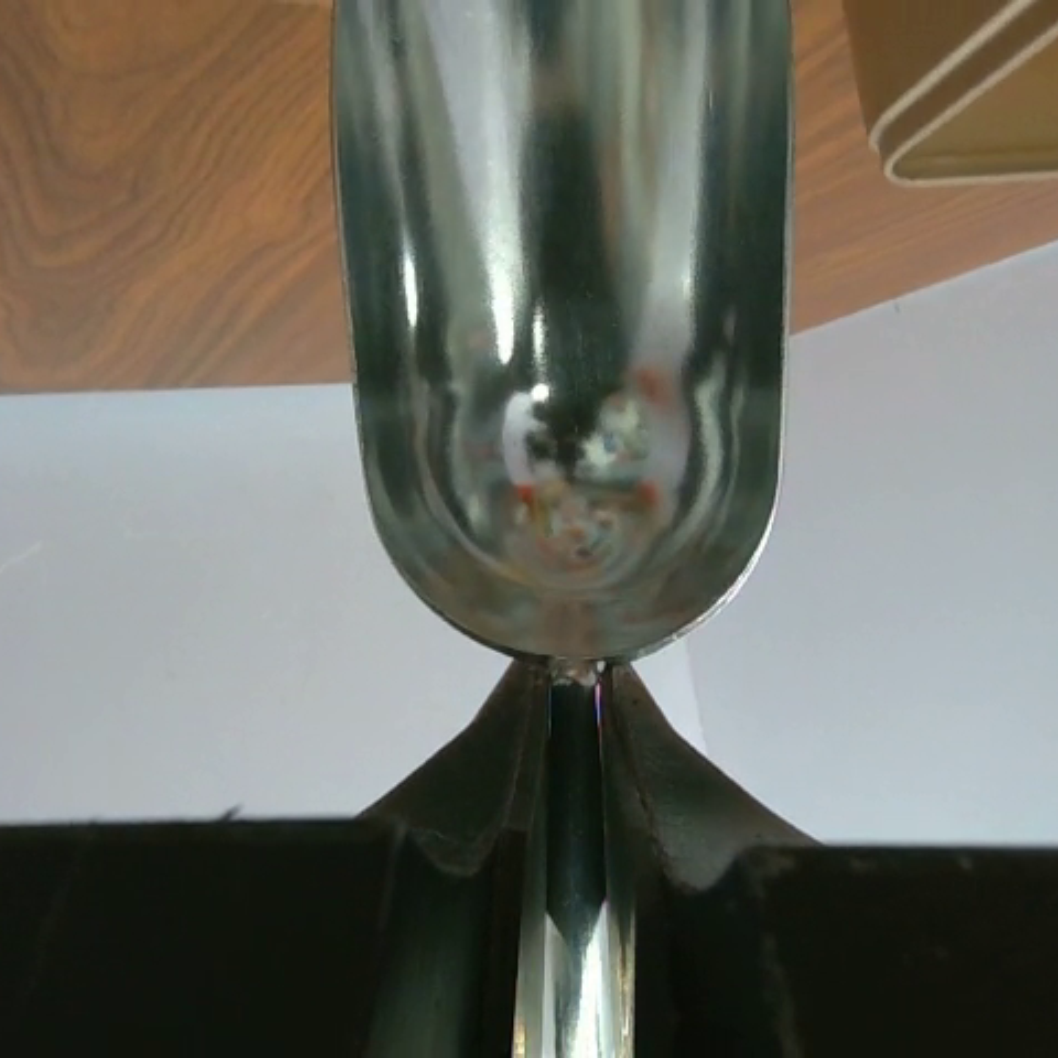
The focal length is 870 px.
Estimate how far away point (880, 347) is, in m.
0.638
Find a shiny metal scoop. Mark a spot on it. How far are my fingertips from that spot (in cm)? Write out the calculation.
Where the fingertips would meet: at (575, 647), depth ~ 14.9 cm
Shiny metal scoop: at (563, 170), depth ~ 10.1 cm
Forward = object depth - fingertip depth = 10.1 - 14.9 = -4.8 cm
Right of the fingertips ~ -0.1 cm
Down from the fingertips ~ -6.2 cm
Distance = sqrt(forward**2 + right**2 + down**2) = sqrt((-4.8)**2 + (-0.1)**2 + (-6.2)**2) = 7.8 cm
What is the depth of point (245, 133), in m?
0.242
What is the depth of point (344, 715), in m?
0.622
